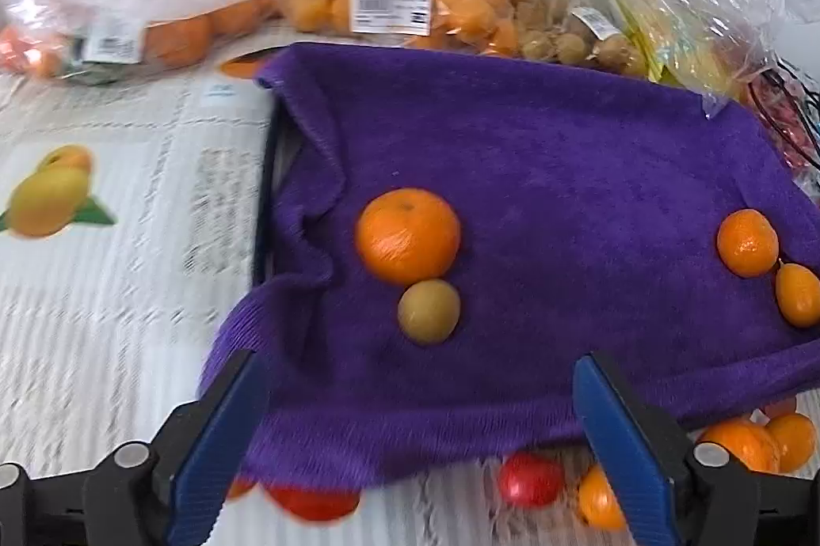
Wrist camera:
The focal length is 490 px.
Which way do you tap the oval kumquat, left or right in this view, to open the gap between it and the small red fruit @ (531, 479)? right
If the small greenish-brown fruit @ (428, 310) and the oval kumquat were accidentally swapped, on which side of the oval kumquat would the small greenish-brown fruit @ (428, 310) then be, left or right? right
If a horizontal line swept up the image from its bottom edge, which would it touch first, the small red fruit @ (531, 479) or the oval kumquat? the small red fruit
